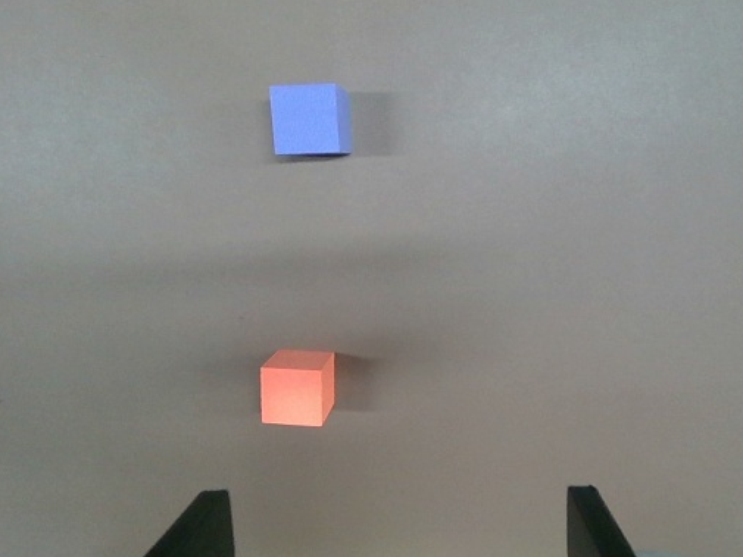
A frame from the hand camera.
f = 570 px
- The orange block at x=297, y=379 remains still. In the picture, must the blue block at x=308, y=112 travel down or up to get to it?
- Down
- which way from the orange block at x=297, y=379 are the jaws in the image, right or left?
- Right
- Moving forward 780 millimeters, would the gripper's fingertips go farther than the blue block at x=308, y=112?
- Yes
- In this photo, is the blue block at x=308, y=112 on the right or the left side of the gripper?
- Left
